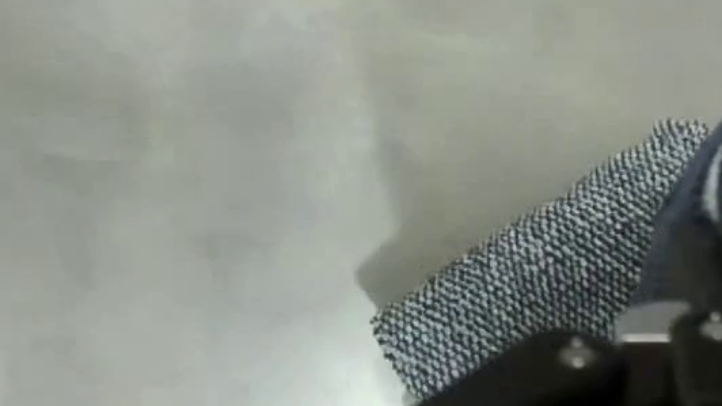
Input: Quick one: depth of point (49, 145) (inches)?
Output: 14.8 in or so.
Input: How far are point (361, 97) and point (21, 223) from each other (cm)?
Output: The distance is about 12.6 cm.
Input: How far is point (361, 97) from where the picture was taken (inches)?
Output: Roughly 14.9 in.
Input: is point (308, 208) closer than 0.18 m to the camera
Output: nope
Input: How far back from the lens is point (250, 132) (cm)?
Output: Looks like 37.9 cm.
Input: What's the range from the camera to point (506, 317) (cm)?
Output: 35.5 cm, roughly.
